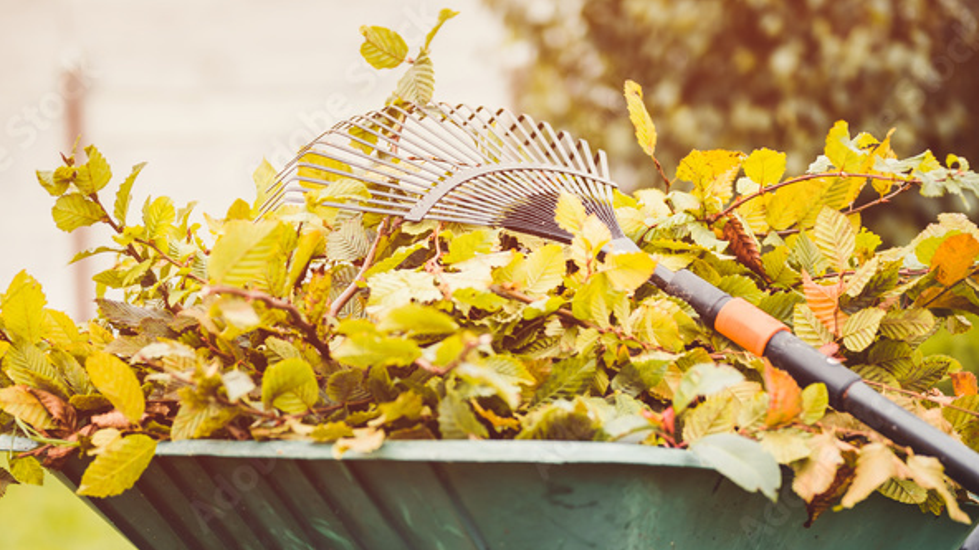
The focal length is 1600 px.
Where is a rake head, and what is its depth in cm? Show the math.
Location: (455, 169)
Edge pixels: (290, 162), (614, 185)
Apparent size = √((614 - 290)² + (185 - 162)²) = 325 px
Real size ≈ 31.6 cm
Depth = focal length × real size / apparent size = 1600 × 31.6 / 325 = 155.6 cm
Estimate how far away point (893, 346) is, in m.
1.446
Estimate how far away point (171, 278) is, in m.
1.461
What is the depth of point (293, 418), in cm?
125.6
